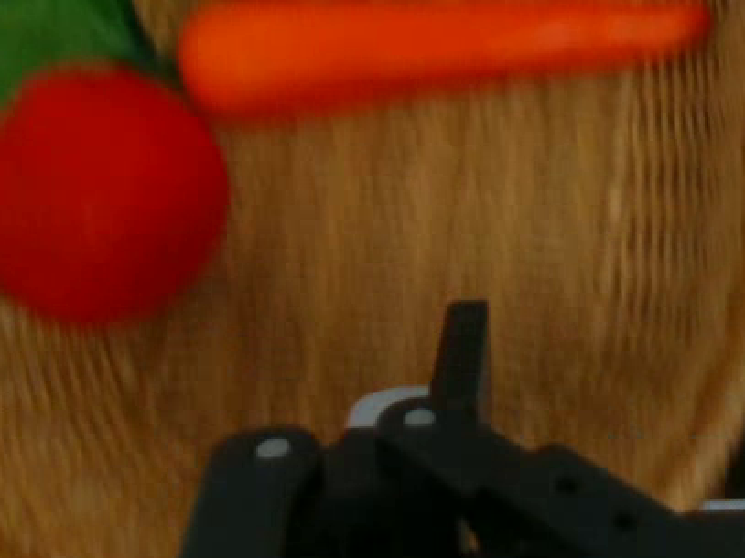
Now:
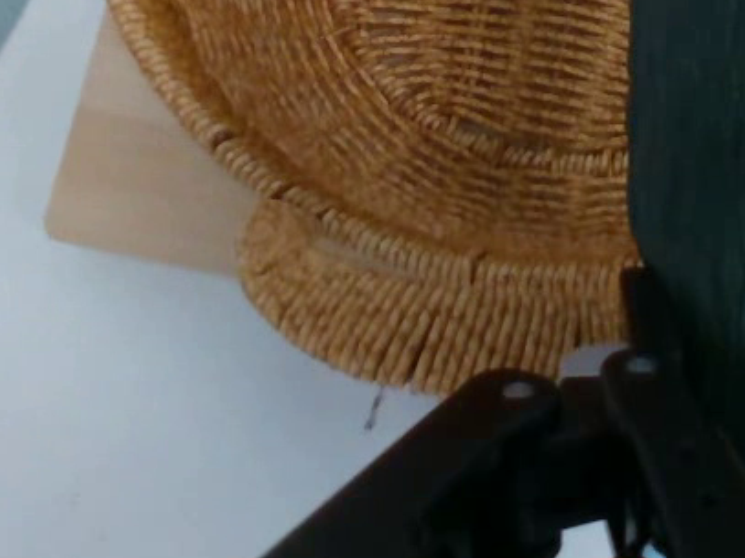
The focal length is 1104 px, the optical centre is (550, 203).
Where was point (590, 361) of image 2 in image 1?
on the gripper
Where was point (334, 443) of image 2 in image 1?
out of view
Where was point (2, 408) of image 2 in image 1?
out of view
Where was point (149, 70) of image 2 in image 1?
out of view
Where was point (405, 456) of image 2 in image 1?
on the gripper
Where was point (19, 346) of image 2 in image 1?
out of view
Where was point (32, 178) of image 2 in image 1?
out of view
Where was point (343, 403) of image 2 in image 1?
out of view
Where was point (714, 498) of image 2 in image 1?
on the gripper
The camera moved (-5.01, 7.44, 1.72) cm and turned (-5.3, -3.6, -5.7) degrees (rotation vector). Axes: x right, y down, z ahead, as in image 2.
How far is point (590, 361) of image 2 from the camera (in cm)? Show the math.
Same point in image 1: it moves with the camera, so can't triangulate
Depth ≈ 16.5 cm
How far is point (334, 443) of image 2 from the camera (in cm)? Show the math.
Same point in image 1: out of view, so can't triangulate
Depth ≈ 34.0 cm
